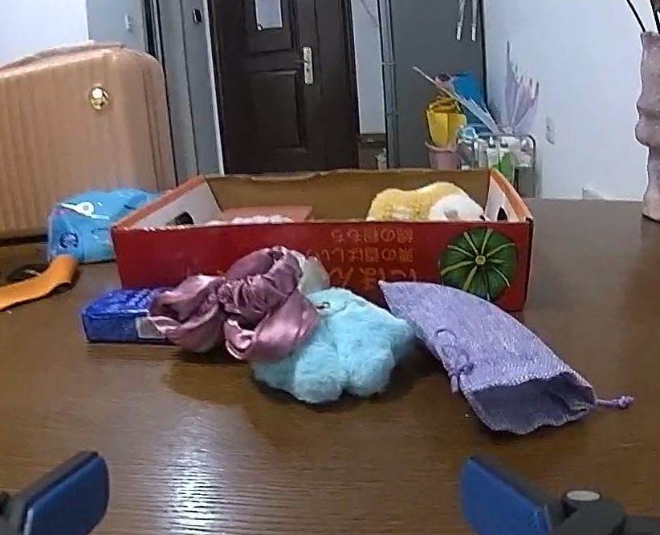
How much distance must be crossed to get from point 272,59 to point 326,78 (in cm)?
47.4

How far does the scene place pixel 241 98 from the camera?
488.6cm

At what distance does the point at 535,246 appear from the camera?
59.6 cm

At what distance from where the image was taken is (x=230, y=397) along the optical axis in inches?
13.47

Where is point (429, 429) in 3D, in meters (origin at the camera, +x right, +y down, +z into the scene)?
(0.052, 0.084, 0.301)

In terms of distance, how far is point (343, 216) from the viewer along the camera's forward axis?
0.659 m

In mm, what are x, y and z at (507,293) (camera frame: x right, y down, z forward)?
(133, 18, 435)

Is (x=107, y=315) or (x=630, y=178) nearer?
(x=107, y=315)

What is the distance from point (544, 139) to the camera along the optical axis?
203.4 cm

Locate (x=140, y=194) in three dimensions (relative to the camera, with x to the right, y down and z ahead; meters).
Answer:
(-0.208, -0.083, 0.636)

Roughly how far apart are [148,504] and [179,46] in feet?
14.304

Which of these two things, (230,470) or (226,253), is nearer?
(230,470)

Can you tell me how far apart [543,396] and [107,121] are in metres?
0.599

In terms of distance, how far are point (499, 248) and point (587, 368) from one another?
11.3 centimetres

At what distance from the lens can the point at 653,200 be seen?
2.260 feet

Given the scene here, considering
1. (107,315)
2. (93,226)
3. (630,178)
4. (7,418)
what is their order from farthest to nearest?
(630,178), (93,226), (107,315), (7,418)

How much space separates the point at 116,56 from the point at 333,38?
4.358 metres

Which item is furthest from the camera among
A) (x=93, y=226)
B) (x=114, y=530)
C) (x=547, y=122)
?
(x=547, y=122)

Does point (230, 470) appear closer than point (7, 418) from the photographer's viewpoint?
Yes

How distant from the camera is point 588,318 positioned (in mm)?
420

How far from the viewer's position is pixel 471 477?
0.120 metres

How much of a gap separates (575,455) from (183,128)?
4250 millimetres

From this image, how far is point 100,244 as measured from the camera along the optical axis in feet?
2.013
